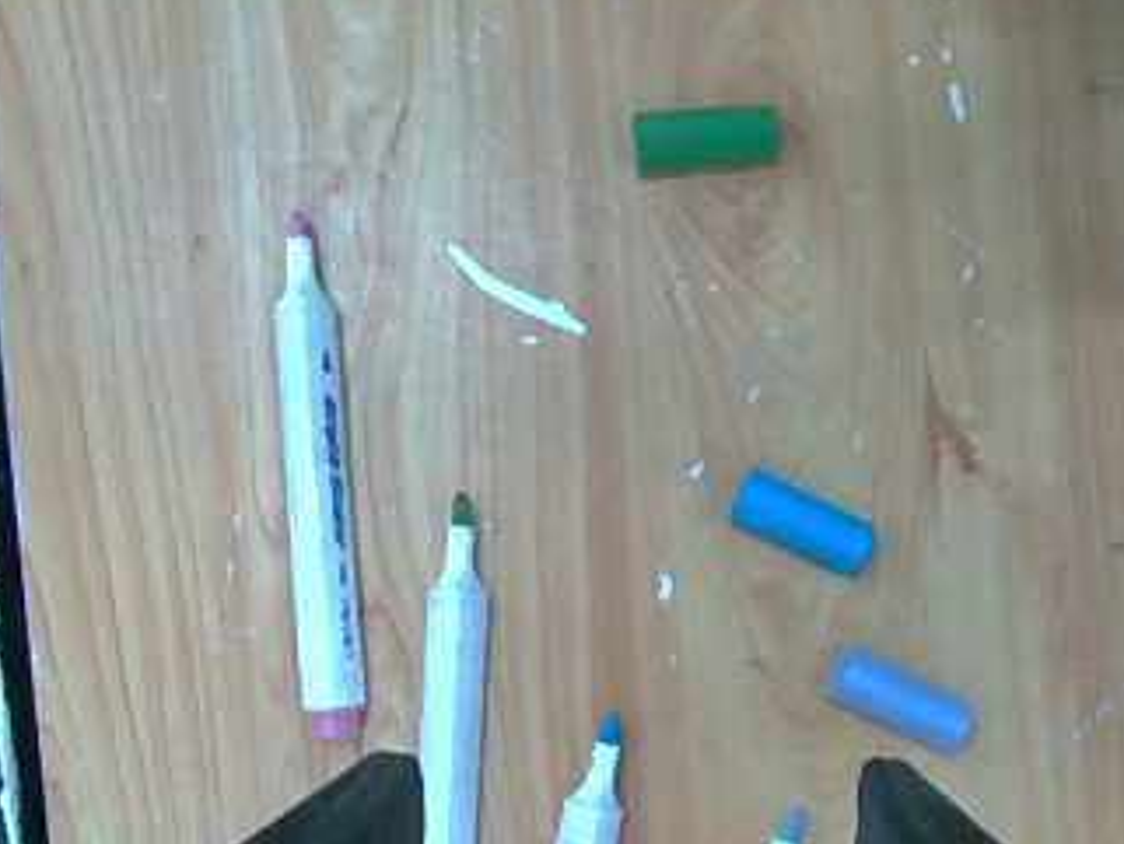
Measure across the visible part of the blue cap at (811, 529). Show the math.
True size ~ 3.1 cm
Edges: (741, 494), (870, 558)
Size in the image = sqrt((870 - 741)**2 + (558 - 494)**2) = 144 px
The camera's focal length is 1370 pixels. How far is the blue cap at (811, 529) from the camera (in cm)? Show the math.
Distance from the camera = focal length * true size / size in the image = 1370 * 3.1 / 144 = 29.5 cm
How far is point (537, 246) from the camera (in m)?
0.30
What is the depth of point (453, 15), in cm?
29.4
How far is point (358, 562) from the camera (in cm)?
29.5
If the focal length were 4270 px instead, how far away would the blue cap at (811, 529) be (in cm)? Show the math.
Distance from the camera = focal length * true size / size in the image = 4270 * 3.1 / 144 = 91.9 cm
